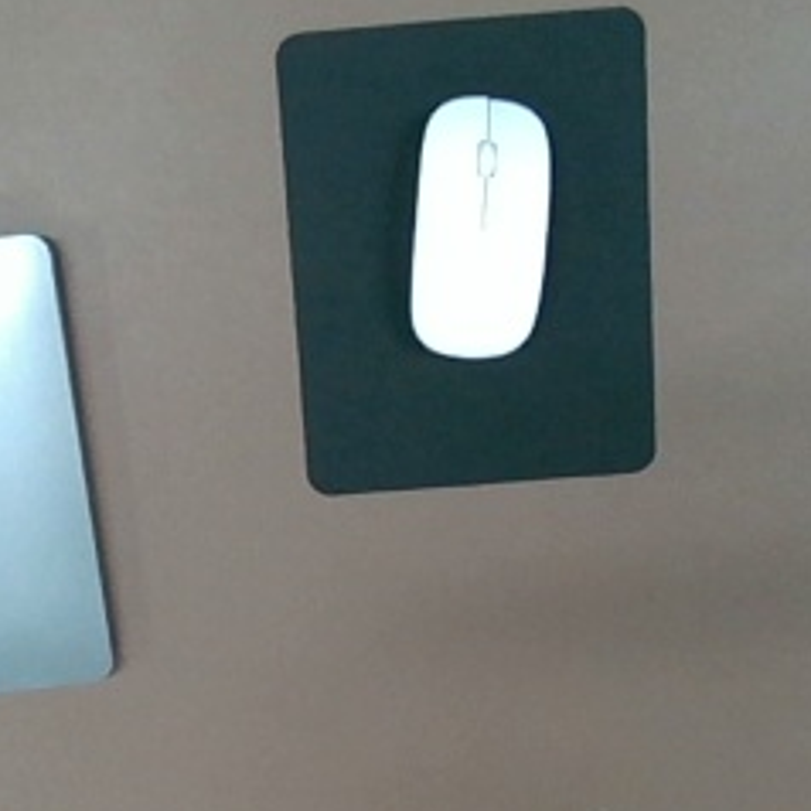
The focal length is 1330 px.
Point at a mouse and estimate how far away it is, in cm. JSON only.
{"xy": [485, 148], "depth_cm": 56.9}
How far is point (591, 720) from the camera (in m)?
0.655
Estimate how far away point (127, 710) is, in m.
0.655
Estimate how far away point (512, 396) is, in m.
0.621
